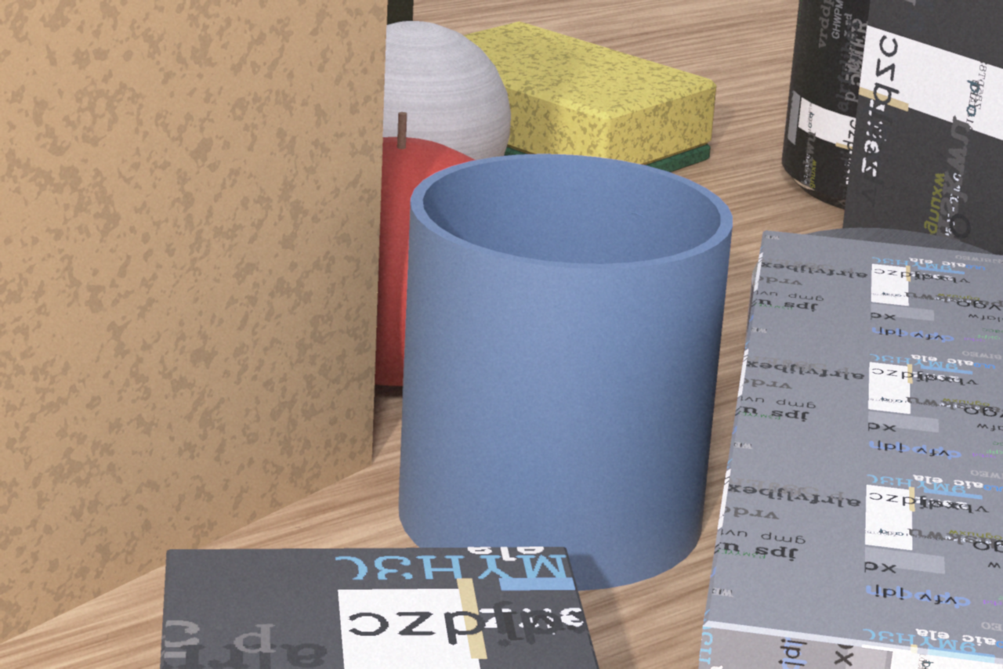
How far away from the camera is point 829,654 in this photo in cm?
40.0

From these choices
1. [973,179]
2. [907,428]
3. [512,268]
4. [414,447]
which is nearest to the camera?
[907,428]

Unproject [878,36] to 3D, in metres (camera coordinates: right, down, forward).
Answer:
(0.121, -0.095, 0.716)

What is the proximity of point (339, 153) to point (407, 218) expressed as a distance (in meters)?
0.060

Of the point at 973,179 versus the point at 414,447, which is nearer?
the point at 414,447

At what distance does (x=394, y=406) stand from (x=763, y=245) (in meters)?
0.123

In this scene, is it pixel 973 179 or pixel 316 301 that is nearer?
pixel 316 301

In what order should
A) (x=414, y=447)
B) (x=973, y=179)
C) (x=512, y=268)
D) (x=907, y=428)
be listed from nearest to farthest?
(x=907, y=428) → (x=512, y=268) → (x=414, y=447) → (x=973, y=179)

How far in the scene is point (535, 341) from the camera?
0.520 m

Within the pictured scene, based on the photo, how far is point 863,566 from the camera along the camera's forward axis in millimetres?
423

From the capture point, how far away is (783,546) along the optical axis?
0.429m

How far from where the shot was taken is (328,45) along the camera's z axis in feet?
1.765

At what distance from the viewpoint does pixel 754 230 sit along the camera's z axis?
780 mm

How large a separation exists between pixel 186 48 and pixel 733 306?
26.5 cm

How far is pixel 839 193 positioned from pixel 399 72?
17.0 cm

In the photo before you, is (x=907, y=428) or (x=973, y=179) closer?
(x=907, y=428)

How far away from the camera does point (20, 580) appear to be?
1.672ft

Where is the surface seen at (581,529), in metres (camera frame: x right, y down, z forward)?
(0.019, 0.047, 0.539)

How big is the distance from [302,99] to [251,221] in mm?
32

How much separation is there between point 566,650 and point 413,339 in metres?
0.108

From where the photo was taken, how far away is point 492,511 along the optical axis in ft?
1.774

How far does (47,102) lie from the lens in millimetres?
473

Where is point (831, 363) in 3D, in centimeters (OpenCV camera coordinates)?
(7.5, 0.7, 50.9)
